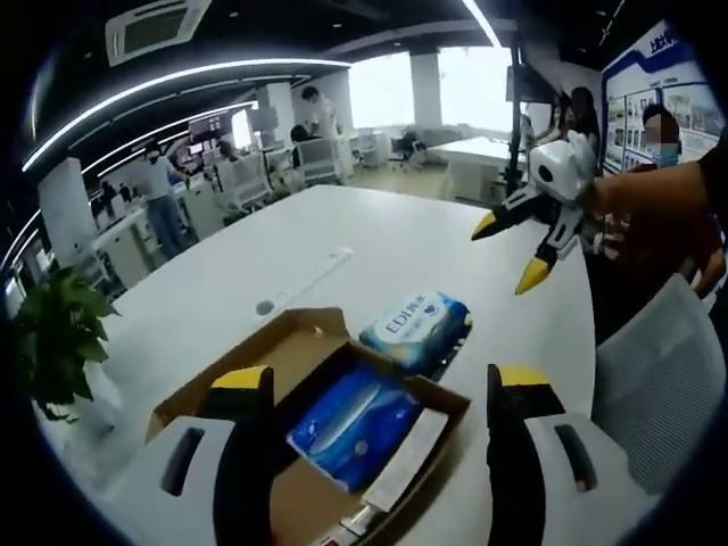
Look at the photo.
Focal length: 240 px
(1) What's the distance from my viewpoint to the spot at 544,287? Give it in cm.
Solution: approximately 41.8 cm
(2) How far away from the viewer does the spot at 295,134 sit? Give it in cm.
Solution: approximately 270.1 cm
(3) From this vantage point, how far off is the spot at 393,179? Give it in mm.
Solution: approximately 3868 mm
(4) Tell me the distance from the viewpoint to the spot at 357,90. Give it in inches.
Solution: approximately 181.5 in
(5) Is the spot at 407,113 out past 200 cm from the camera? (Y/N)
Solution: Y
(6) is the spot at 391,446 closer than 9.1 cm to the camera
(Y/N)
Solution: N
